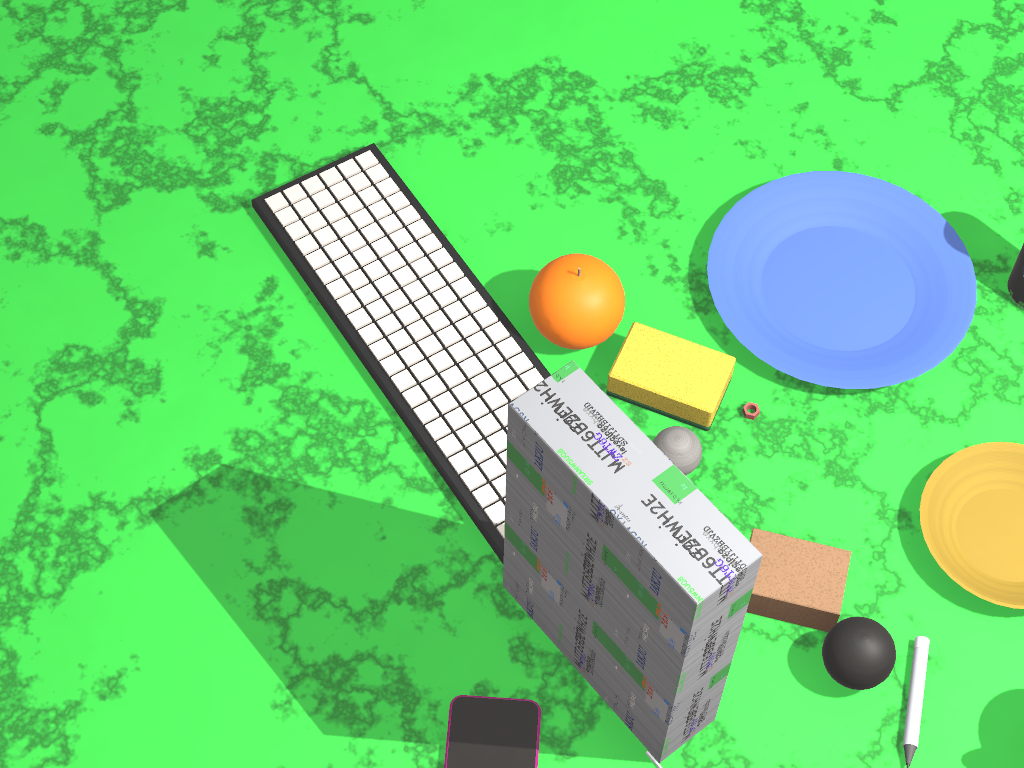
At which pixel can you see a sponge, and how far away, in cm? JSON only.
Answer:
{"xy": [670, 376], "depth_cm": 154.4}

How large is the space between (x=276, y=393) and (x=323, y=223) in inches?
6.92

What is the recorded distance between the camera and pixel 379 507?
1.509m

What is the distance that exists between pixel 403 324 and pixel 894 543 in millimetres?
460

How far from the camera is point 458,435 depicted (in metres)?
1.528

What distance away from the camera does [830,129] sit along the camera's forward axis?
1.738m

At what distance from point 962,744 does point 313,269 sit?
26.98 inches

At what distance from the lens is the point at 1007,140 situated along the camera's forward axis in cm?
173.4

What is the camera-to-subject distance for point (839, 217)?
1.672 m

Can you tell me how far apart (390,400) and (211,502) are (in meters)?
0.175

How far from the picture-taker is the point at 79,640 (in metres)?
1.440

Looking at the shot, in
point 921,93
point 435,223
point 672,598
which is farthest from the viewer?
point 921,93

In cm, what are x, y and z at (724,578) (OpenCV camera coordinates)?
(13.7, 12.5, 116.6)

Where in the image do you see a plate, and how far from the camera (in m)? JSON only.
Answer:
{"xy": [842, 279], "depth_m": 1.638}

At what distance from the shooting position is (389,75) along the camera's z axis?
1.766 metres

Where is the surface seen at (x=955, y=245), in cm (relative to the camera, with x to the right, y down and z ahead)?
(40.1, -12.5, 164.0)

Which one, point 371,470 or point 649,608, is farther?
point 371,470

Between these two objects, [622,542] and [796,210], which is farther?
[796,210]

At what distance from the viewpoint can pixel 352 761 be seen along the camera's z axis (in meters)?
1.389
